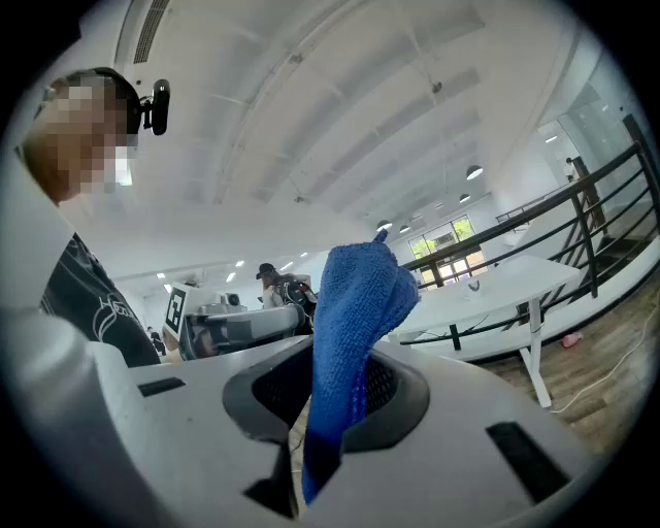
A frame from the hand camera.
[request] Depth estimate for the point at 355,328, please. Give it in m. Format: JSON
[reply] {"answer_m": 0.081}
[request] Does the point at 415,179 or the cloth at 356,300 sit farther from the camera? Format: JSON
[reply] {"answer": "point at 415,179"}
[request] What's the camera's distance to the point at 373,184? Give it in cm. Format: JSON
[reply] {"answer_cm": 453.4}
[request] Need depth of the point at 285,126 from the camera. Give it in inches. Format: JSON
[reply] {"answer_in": 79.2}
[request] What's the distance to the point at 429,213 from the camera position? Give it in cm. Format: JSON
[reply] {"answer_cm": 610.9}
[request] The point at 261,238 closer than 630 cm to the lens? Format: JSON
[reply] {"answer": true}
